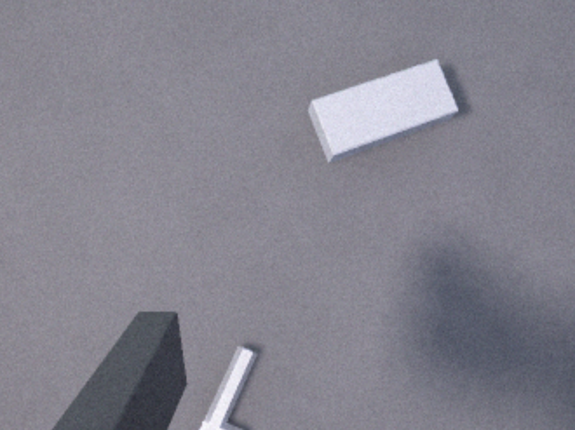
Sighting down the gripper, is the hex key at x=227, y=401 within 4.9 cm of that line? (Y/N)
N
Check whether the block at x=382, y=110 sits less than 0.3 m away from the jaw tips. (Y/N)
Y
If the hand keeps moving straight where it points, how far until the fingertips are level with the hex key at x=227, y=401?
About 0.087 m.
